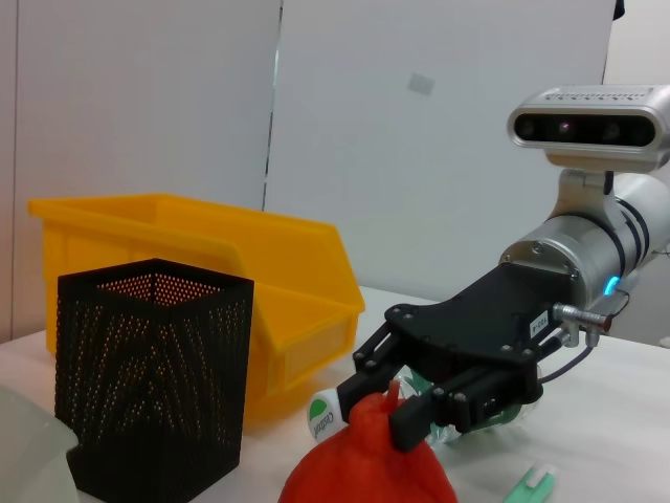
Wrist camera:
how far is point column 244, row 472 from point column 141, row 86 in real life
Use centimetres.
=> 41.1
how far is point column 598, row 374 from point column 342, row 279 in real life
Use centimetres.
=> 27.5
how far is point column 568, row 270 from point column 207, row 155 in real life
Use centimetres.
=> 51.2
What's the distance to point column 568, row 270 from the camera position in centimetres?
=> 33.1
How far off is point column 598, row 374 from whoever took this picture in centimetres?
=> 60.2
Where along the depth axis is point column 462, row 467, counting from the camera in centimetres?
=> 40.3
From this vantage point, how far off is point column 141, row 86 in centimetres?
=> 62.9
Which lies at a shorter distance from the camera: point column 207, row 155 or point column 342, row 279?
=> point column 342, row 279
